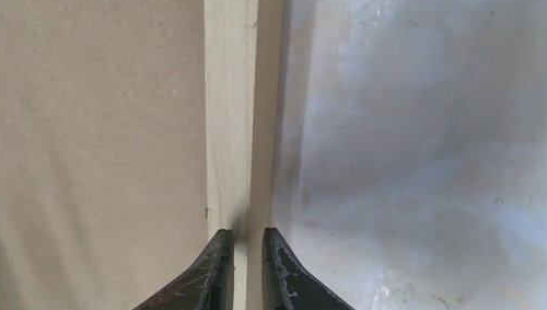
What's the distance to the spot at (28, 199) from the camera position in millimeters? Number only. 231
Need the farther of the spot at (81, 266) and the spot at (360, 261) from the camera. spot at (81, 266)
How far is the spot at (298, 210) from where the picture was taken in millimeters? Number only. 152
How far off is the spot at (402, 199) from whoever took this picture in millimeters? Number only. 134
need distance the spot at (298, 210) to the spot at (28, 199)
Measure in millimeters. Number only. 152
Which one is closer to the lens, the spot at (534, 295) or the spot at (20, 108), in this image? spot at (534, 295)
